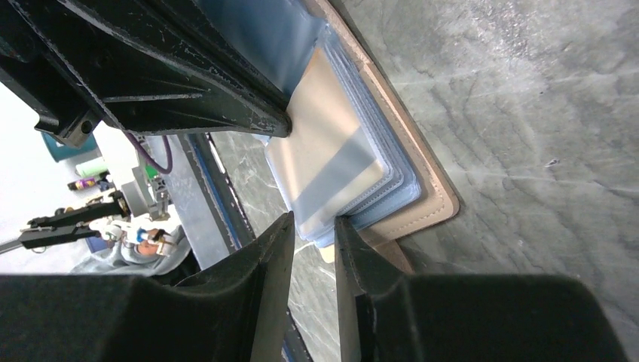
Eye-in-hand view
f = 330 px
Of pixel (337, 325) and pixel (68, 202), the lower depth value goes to pixel (337, 325).
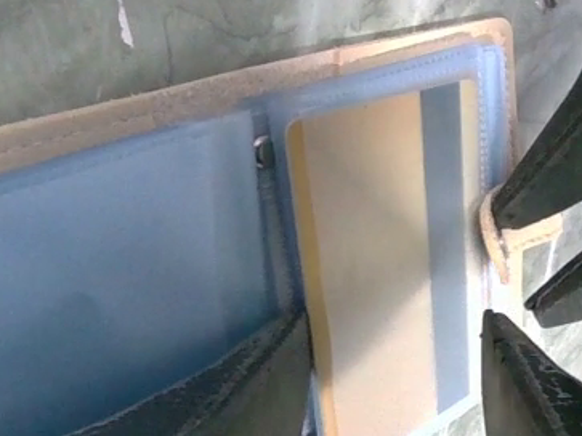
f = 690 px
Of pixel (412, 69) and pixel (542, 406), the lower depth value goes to pixel (542, 406).
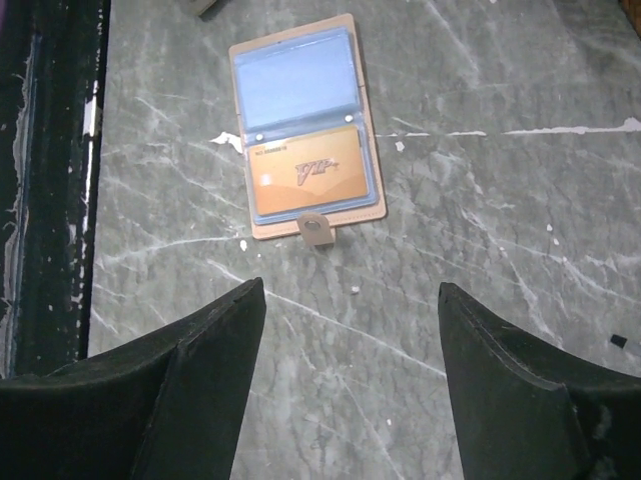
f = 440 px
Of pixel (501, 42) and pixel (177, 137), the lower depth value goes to pixel (501, 42).
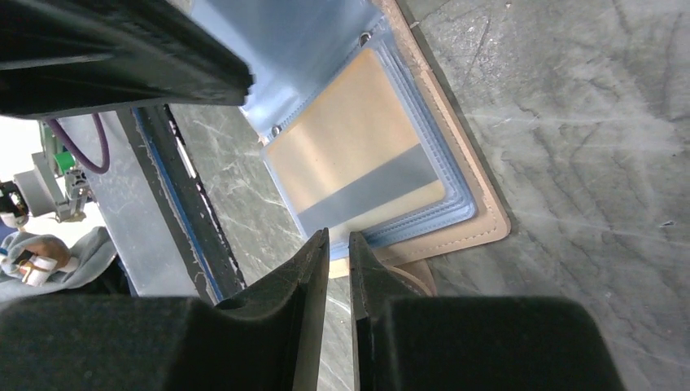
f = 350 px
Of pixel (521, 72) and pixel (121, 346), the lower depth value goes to pixel (121, 346).
